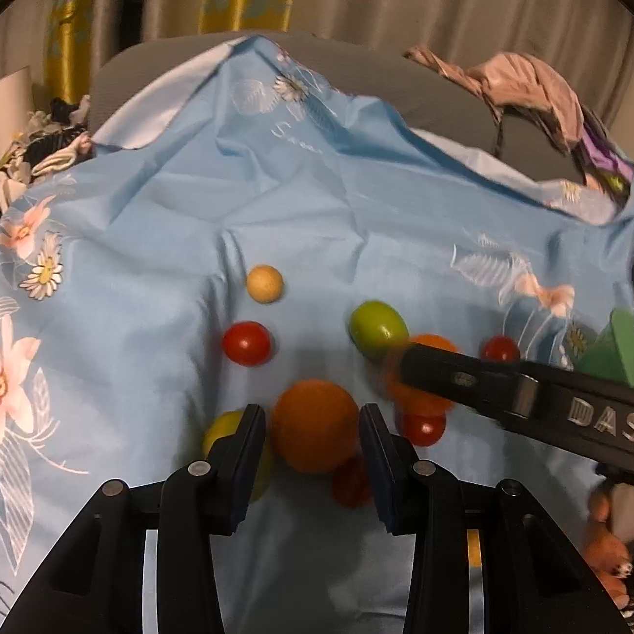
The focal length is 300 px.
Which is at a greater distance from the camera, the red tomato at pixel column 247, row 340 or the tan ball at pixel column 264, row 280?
The tan ball.
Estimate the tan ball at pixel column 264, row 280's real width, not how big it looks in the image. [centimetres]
2.5 centimetres.
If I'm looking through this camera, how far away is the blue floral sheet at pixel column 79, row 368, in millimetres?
146 millimetres.
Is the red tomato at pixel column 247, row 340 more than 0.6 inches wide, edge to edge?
Yes.
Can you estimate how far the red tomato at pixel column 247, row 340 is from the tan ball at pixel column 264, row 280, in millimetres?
48 millimetres.
